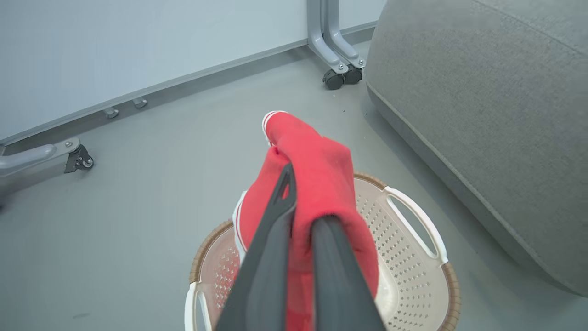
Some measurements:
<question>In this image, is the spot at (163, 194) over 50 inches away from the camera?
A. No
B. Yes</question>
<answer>A</answer>
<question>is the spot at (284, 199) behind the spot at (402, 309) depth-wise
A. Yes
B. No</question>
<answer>B</answer>
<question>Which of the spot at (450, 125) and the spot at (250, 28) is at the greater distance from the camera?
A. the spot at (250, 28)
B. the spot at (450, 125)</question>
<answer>A</answer>
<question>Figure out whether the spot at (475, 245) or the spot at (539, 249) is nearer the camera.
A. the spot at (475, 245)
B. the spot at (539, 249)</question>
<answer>B</answer>
